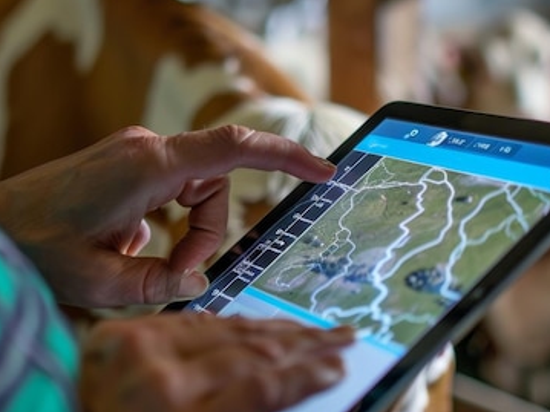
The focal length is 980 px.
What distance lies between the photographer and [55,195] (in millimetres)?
477

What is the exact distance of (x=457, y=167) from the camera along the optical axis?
42cm

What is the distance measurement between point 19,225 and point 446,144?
207 mm

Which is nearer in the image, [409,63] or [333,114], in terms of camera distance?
[333,114]

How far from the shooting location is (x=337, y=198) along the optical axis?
447 mm

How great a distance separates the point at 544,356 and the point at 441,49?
3.31ft

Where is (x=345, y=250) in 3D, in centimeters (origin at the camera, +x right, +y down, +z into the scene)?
(3, 2, 41)

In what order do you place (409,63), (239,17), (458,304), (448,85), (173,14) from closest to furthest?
(458,304) → (173,14) → (409,63) → (448,85) → (239,17)

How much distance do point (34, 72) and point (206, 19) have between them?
0.20 m

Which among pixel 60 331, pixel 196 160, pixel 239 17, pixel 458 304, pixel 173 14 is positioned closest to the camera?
pixel 60 331

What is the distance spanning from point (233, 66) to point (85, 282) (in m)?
0.41

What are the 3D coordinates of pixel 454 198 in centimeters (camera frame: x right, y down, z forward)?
(7, 0, 41)

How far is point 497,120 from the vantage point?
0.43 metres

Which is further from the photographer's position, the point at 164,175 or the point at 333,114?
the point at 333,114

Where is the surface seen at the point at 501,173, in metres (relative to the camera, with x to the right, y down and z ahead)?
(0.09, -0.01, 0.41)

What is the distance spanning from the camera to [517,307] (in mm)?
1900

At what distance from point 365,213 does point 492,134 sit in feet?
0.22

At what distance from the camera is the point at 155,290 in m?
0.48

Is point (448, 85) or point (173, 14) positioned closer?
point (173, 14)

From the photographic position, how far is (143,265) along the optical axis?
48 centimetres

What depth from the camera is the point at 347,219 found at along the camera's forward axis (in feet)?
1.41

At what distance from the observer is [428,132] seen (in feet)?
1.47

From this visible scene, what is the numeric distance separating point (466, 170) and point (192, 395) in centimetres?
18
